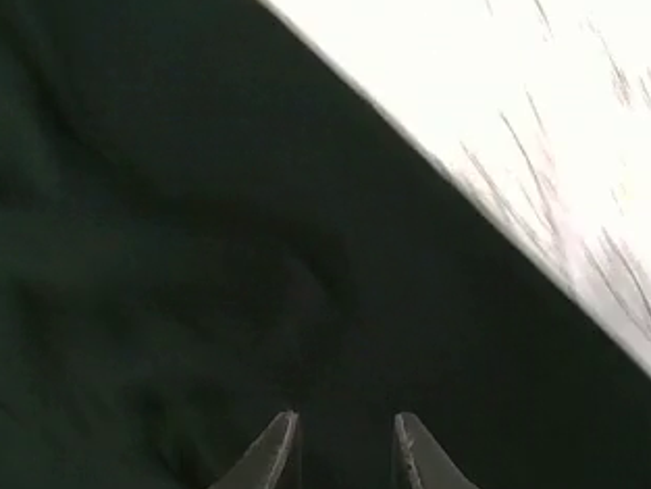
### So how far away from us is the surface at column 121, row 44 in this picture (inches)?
11.2 inches.

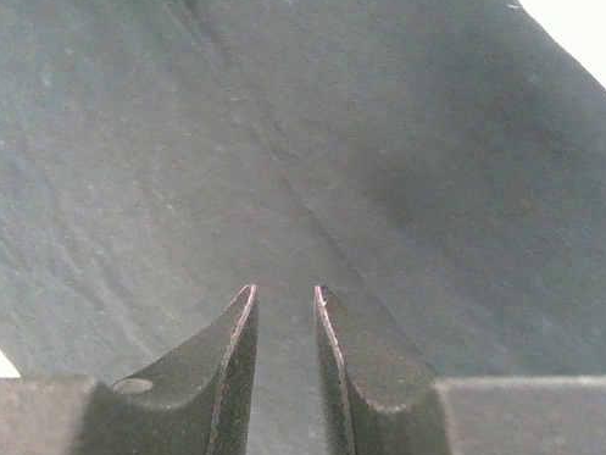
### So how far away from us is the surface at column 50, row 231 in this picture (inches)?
11.1 inches.

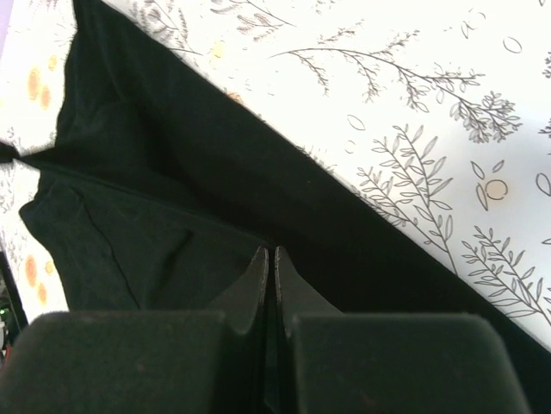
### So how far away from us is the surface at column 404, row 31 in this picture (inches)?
5.6 inches.

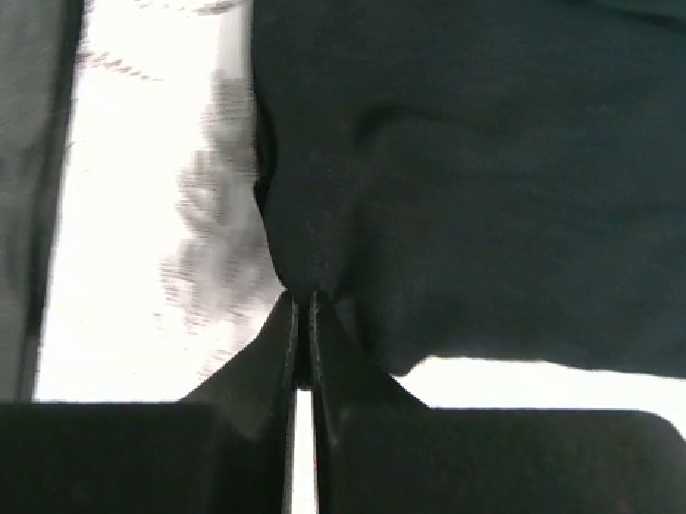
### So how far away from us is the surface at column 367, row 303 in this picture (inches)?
7.1 inches.

